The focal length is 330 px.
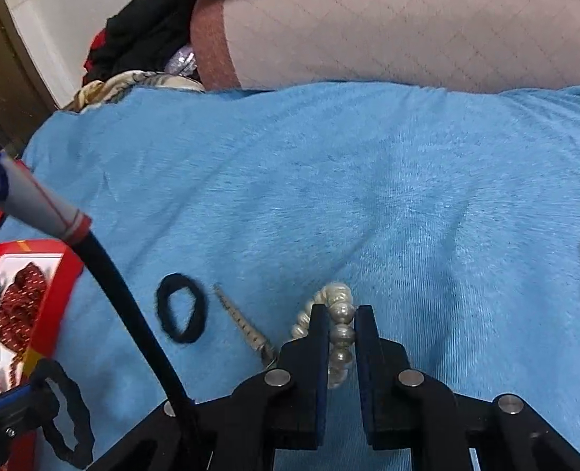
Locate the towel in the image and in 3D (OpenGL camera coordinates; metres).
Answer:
(449, 193), at (0.117, 0.031, -0.217)

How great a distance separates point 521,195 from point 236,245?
22.1cm

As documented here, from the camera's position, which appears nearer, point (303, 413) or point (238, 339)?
point (303, 413)

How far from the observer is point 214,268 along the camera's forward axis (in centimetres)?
23.8

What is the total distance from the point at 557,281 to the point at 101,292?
35.4cm

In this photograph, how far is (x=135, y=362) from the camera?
206 millimetres

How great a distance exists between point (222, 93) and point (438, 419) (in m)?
0.501

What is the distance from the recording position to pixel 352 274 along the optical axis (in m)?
0.200

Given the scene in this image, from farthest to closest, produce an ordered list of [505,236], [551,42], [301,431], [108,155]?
[108,155] > [551,42] > [505,236] > [301,431]

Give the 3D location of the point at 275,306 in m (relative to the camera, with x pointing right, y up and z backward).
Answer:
(-0.010, -0.046, -0.207)

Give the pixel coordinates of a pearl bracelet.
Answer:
[337,314]

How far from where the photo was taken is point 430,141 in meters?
0.259

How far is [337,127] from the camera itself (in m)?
0.308

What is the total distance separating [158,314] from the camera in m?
0.219

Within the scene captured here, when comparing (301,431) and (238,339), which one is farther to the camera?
(238,339)

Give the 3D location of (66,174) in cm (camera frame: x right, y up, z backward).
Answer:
(-37.2, 9.5, -43.5)

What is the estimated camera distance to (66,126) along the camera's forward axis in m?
0.520

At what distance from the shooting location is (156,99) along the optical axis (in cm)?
45.6

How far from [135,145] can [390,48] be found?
35.6 centimetres
